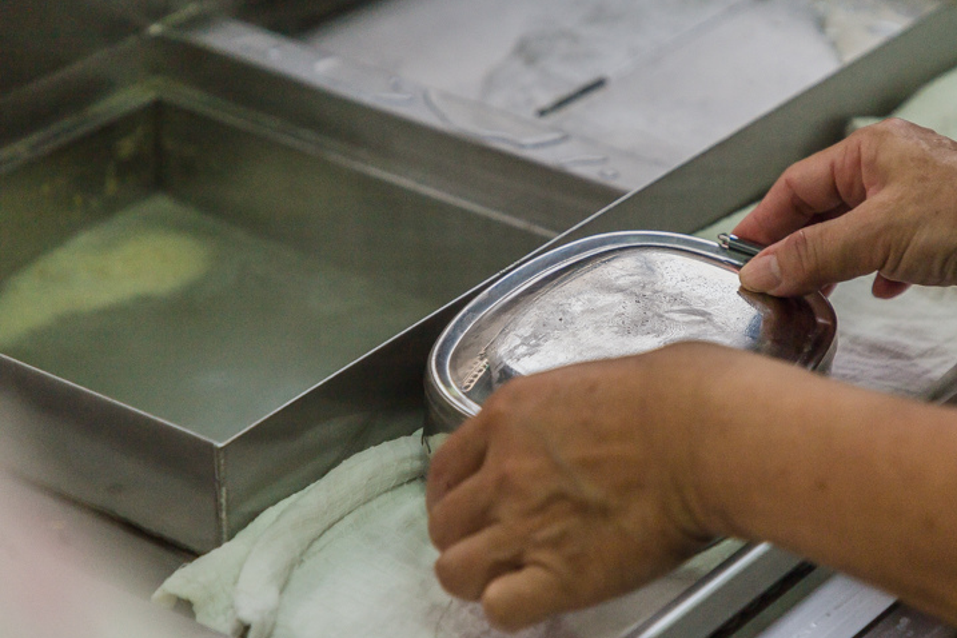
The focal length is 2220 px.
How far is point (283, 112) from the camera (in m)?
1.192
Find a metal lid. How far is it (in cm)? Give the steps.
Position in the image: (615, 315)
Endpoints: (431, 351), (820, 295)
Apparent size = sqrt((820 - 431)^2 + (351 - 295)^2) = 393 px
Physical size ≈ 16.5 cm
Depth = focal length * physical size / apparent size = 2220 * 16.5 / 393 = 93.2 cm
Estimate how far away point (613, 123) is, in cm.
122.8
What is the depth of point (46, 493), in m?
0.919
